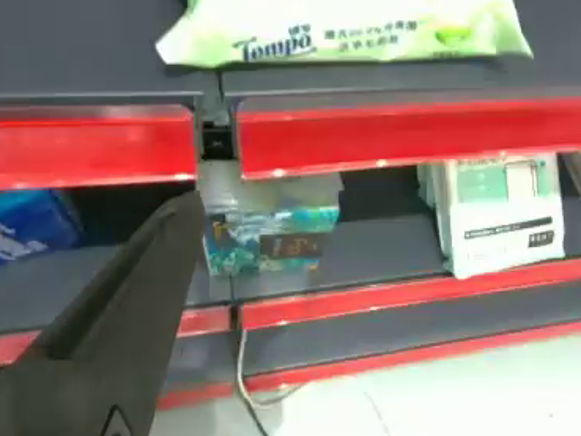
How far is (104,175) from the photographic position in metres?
0.285

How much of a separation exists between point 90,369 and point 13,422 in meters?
0.012

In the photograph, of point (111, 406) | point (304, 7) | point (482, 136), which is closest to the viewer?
point (111, 406)

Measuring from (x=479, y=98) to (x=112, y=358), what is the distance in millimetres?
275

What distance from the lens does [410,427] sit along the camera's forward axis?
1.092 meters

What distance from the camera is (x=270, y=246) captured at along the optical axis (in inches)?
23.12

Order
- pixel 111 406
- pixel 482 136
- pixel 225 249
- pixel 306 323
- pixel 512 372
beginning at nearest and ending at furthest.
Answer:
pixel 111 406 < pixel 482 136 < pixel 225 249 < pixel 306 323 < pixel 512 372

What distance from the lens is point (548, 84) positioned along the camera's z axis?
0.308 m

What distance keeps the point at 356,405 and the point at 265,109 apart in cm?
96.0

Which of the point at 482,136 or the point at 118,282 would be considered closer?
the point at 118,282

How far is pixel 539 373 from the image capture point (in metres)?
1.151

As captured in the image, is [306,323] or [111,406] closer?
[111,406]

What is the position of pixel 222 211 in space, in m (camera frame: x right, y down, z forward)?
(-0.060, -0.006, 0.492)

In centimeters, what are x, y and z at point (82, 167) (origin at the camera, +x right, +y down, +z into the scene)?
(-10.4, -2.6, 28.0)

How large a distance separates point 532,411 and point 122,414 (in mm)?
1257

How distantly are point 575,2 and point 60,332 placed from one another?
1.263 feet

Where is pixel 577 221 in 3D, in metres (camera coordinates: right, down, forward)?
(0.435, 0.004, 0.736)

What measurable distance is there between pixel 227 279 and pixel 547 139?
1.475 feet

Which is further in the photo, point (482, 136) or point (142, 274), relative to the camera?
point (482, 136)

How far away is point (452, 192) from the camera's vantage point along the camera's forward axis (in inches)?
26.20

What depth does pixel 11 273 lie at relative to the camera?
0.654m

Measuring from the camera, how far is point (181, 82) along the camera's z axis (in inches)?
10.90

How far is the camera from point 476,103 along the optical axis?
0.303 metres
